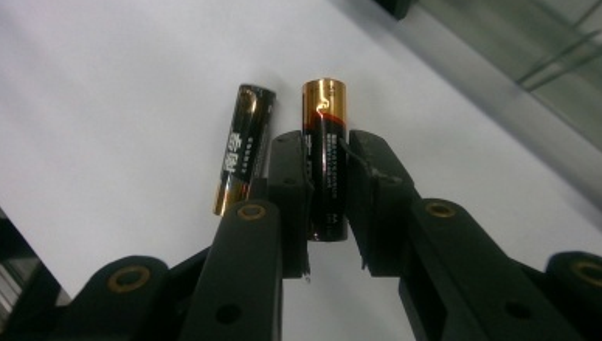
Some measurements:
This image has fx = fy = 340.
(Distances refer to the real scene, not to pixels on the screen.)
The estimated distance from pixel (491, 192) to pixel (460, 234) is 62mm.
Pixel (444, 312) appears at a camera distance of 65mm.
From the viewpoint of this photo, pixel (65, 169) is 151mm away.
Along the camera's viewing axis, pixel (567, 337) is 45mm out.
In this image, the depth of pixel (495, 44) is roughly 102mm.
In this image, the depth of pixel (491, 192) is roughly 116mm.
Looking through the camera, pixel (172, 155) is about 140mm away.
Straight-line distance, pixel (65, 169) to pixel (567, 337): 179mm.
